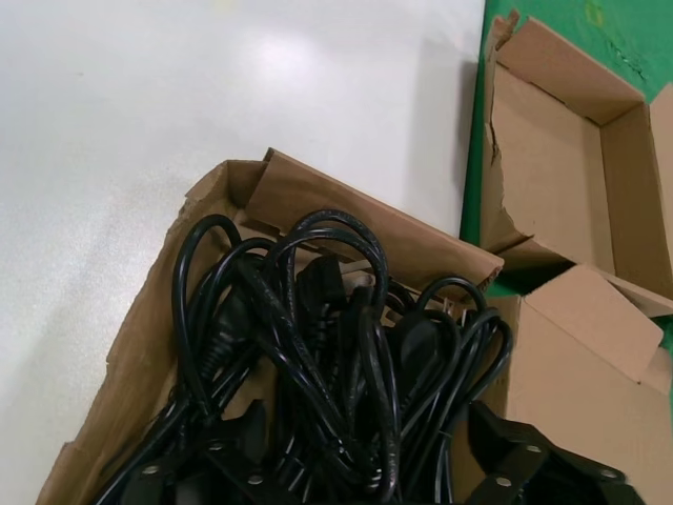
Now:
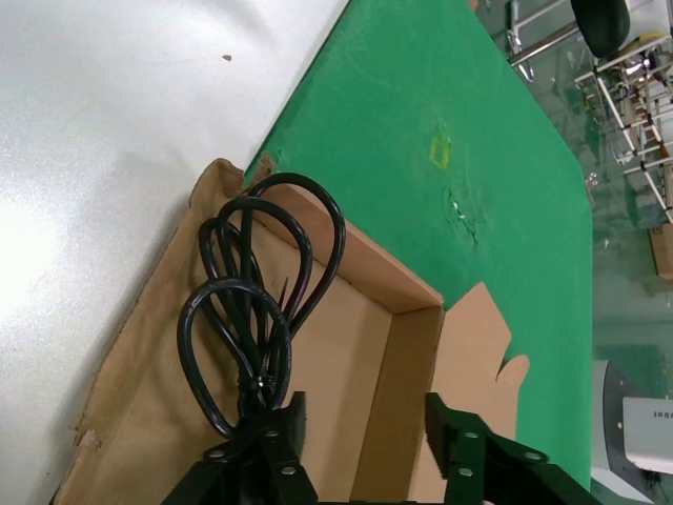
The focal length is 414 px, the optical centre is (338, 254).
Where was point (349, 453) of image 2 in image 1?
[602, 212]
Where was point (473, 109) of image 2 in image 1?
out of view
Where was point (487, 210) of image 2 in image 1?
[645, 54]
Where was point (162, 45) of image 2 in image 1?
out of view
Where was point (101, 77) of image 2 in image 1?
[397, 0]
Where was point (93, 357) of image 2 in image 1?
[452, 145]
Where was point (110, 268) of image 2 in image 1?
[441, 100]
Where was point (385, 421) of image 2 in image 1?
[623, 187]
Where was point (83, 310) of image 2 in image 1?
[439, 121]
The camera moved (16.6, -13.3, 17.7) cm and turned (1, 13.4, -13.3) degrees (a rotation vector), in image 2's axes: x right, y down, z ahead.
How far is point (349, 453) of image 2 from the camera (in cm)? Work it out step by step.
Match in image 1: (602, 212)
Lens distortion: small
Without the rotation = (602, 212) rotated by (-1, -13.4, 13.3) degrees = (484, 268)
Parallax in y = 268 - 453 = -185 px
Pixels from centre = 268 - 254 = 14 px
Depth = (focal length * move down - pixels from centre * move ahead) / parallax = (414 * (-13.3) - 14 * 17.7) / (-185) = (-5506.2 - 247.8) / (-185) = -5754 / (-185) = 31.1 cm
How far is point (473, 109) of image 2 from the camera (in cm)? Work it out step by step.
Match in image 1: out of view, so can't triangulate
Depth by eye ~ 55.0 cm
